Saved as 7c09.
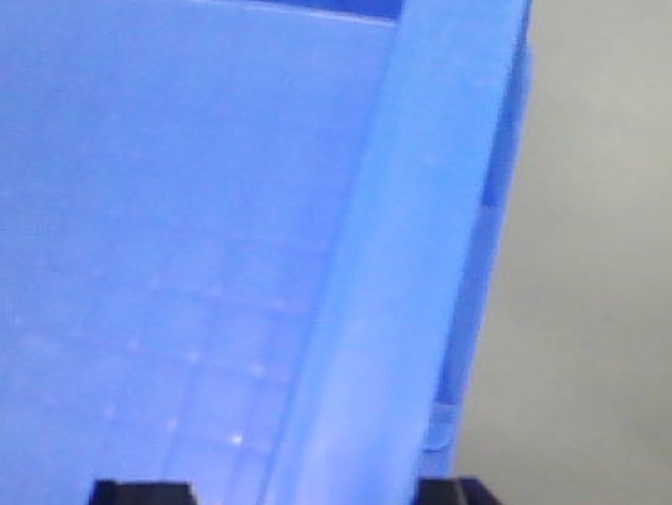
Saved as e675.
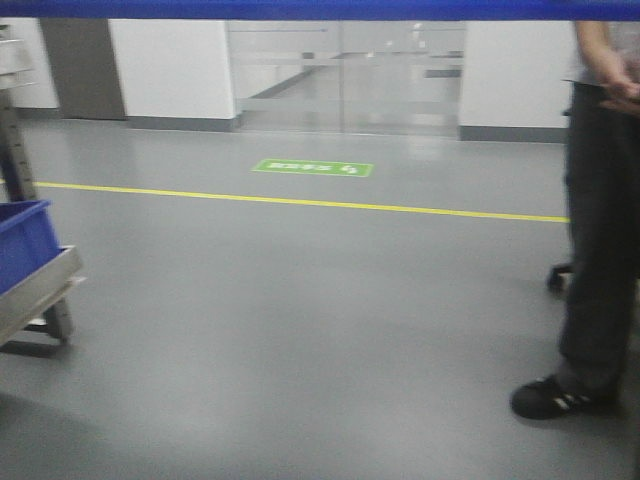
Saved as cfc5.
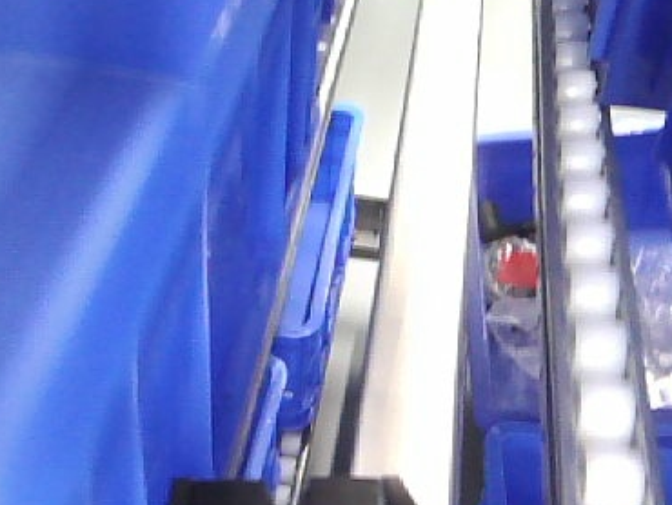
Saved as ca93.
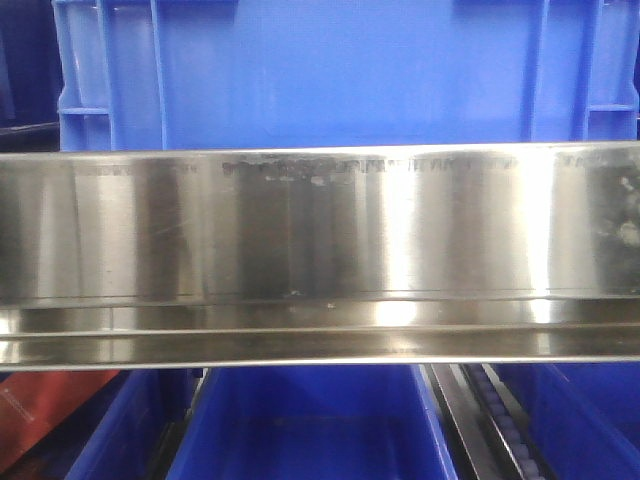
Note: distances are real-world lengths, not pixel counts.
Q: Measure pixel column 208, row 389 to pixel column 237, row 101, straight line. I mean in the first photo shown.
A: 102 mm
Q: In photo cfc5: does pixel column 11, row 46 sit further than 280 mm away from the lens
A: Yes
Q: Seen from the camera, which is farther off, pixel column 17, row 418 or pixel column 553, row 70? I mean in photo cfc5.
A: Pixel column 553, row 70
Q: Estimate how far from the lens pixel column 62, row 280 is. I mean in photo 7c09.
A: 281 mm
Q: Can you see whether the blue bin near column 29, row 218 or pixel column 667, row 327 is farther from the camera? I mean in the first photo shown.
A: Pixel column 667, row 327
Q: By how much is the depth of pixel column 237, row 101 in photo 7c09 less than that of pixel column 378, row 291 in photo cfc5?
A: 106 mm
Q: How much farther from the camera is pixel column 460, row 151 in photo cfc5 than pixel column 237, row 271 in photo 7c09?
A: 186 mm
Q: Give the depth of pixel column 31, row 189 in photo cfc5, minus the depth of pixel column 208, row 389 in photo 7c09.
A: 168 mm
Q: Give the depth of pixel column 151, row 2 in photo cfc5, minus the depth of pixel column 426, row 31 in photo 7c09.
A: 356 mm
